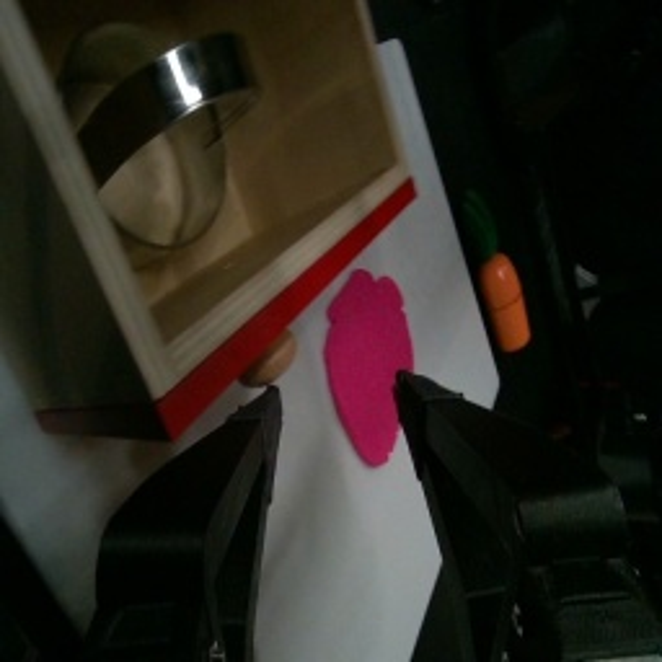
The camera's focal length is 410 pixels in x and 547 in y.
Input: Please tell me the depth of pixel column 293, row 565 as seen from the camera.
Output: 16.4 centimeters.
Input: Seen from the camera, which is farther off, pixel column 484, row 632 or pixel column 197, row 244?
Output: Pixel column 197, row 244.
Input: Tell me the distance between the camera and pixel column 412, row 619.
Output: 21.7 centimeters.
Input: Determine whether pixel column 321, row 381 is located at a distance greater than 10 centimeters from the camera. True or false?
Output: True.
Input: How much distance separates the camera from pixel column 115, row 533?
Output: 7.5 centimeters.
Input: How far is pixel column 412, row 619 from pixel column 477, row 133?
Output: 33.2 centimeters.
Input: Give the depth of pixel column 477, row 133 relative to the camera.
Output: 39.3 centimeters.
